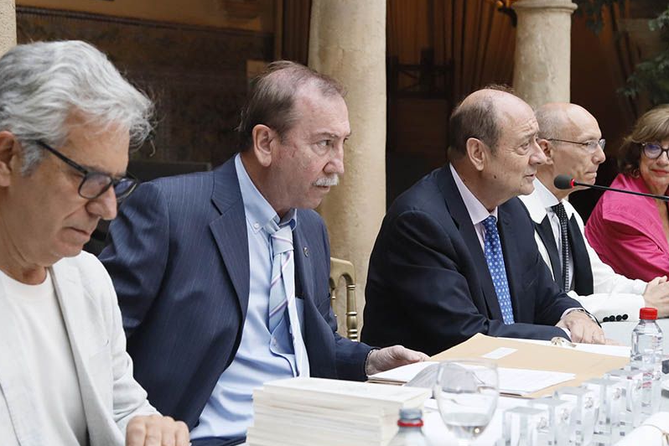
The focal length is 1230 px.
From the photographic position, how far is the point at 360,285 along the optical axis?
6130 millimetres

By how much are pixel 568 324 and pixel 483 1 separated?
9910 millimetres

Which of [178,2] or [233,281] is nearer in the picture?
[233,281]

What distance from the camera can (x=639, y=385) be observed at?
2297 mm

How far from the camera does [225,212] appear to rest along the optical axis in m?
2.94

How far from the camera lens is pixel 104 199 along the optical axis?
6.54 feet

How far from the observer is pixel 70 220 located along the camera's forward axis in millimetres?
1986

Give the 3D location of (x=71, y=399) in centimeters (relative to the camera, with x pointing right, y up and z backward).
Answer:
(-45, -30, -212)

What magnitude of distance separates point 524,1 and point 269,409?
6566 millimetres

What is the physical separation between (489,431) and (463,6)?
11419 mm

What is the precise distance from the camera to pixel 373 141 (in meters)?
6.09

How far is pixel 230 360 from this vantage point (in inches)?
114

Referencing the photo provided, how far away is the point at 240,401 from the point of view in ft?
9.57

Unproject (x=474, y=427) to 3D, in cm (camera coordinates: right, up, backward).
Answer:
(20, -29, -173)

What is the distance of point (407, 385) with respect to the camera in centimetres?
252

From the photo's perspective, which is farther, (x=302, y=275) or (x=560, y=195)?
(x=560, y=195)

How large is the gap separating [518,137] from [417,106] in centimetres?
948

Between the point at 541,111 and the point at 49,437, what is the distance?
3.38 meters

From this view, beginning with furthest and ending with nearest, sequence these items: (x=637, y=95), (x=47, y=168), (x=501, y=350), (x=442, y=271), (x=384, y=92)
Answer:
(x=637, y=95) > (x=384, y=92) > (x=442, y=271) > (x=501, y=350) > (x=47, y=168)

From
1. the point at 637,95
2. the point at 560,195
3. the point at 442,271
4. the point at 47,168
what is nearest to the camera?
the point at 47,168

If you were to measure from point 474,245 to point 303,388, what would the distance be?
1.81 meters

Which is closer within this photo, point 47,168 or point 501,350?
point 47,168

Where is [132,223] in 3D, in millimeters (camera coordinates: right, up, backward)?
(-467, -1, -2878)
